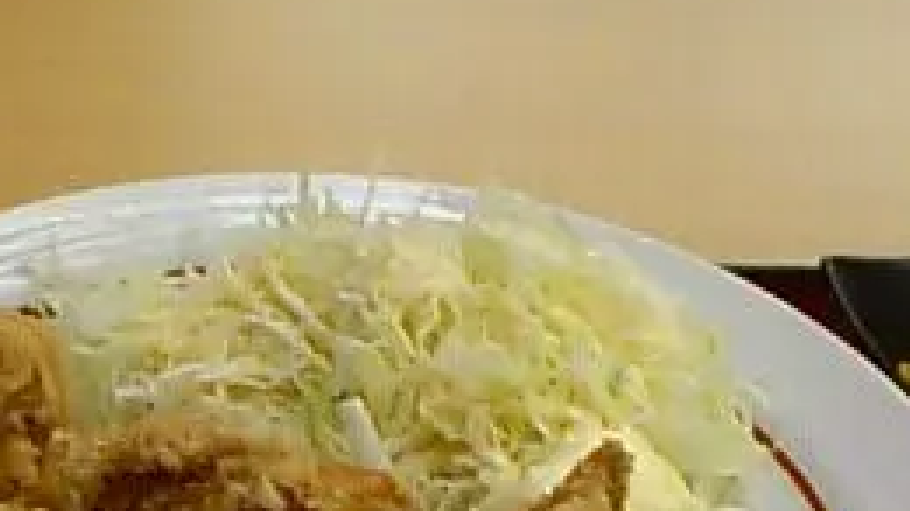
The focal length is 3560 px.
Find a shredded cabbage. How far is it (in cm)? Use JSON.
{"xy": [425, 355], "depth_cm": 72.9}
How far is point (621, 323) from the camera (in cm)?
73.3
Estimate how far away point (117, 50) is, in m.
0.904
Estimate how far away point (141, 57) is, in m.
0.901
